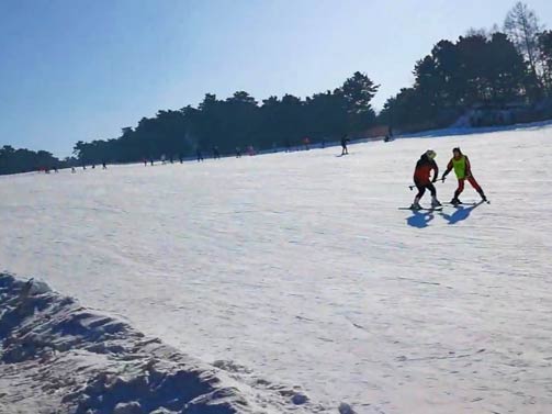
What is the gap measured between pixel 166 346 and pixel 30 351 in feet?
5.45

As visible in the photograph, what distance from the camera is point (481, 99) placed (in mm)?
59275

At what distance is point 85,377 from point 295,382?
6.40ft

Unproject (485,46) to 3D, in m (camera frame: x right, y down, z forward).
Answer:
(21.14, -16.17, 56.95)

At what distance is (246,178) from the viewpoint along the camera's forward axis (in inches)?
1053

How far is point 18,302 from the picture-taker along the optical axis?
302 inches

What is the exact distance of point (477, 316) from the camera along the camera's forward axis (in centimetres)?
570

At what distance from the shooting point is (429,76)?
61613mm

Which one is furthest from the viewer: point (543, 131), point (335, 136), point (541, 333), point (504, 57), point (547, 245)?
point (335, 136)

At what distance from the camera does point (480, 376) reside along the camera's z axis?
4.42m

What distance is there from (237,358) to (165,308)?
206 centimetres

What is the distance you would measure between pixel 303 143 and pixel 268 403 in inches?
2476

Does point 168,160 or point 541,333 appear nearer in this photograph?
point 541,333

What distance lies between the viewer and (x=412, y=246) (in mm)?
9379

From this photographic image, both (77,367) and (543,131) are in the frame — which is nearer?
(77,367)

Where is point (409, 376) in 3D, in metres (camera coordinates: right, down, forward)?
(1.08, 1.37, 4.56)

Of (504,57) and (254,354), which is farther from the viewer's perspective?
(504,57)

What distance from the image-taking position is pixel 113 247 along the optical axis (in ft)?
38.7

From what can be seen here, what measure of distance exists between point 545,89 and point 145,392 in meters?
62.2

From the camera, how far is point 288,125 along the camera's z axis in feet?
243

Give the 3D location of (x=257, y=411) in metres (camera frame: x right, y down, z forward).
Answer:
(-0.14, 1.50, 4.10)

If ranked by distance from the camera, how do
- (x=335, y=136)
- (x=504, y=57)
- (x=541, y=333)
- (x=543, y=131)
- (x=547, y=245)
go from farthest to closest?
1. (x=335, y=136)
2. (x=504, y=57)
3. (x=543, y=131)
4. (x=547, y=245)
5. (x=541, y=333)

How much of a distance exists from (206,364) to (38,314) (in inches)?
125
